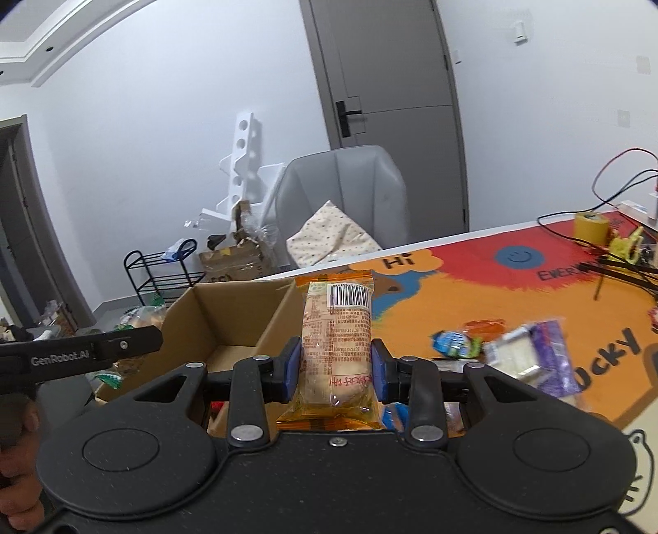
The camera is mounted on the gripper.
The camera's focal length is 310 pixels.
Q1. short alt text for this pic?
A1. Gripper holding a wrapped snack

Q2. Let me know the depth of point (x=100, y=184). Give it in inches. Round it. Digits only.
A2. 71

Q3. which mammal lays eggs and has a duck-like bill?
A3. The platypus

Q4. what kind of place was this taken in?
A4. It's an indoor room with white walls and grey doors.

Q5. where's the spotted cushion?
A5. It's on the grey chair behind the table.

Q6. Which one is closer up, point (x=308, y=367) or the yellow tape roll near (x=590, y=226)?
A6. point (x=308, y=367)

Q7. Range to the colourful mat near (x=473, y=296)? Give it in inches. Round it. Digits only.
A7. 16

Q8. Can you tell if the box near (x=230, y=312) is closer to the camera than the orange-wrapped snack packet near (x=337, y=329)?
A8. no

